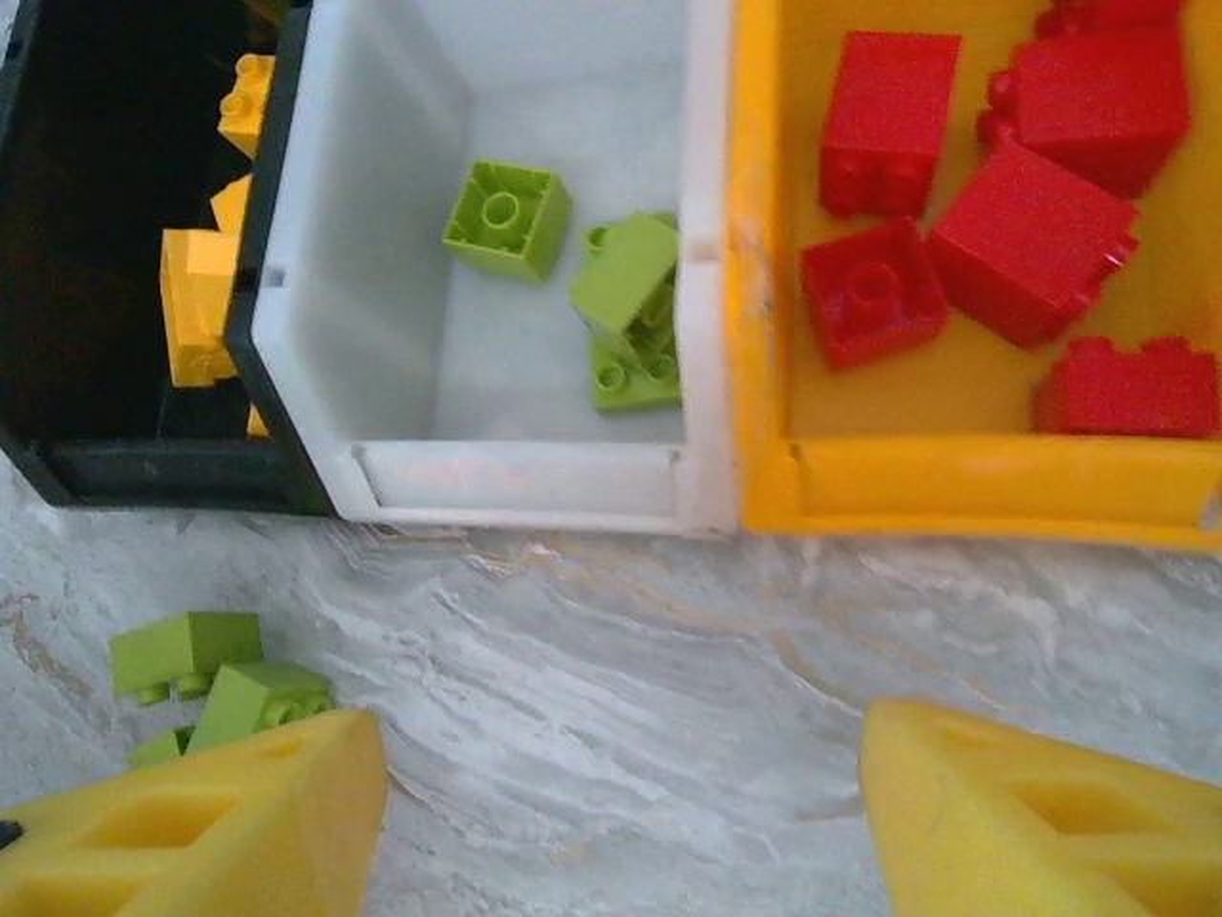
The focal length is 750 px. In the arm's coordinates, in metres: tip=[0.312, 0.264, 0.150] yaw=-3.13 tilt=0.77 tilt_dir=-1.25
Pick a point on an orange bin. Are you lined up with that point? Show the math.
Orange bin: at (957, 490)
Going straight down, the gripper lands at: (754, 701)
Offset right in the image ≈ 0.056 m
Offset up in the image ≈ 0.048 m
Image right, in the arm's axes = (cos(yaw), sin(yaw)) = (cos(-3.13), sin(-3.13)) = (-1.000, -0.012)
Image up, in the arm's axes = (-sin(yaw), cos(yaw)) = (0.012, -1.000)
Move = offset right · image right + offset up · image up = 0.056 · (-1.000, -0.012) + 0.048 · (0.012, -1.000) = (-0.055, -0.049) m
New position = tip + move = (0.312, 0.264) + (-0.055, -0.049) = (0.257, 0.215) m
Distance to move = √((-0.055)² + (-0.049)²) = 0.074 m
Lined up (within 0.02 m)? 0.074 ≥ 0.02, so no
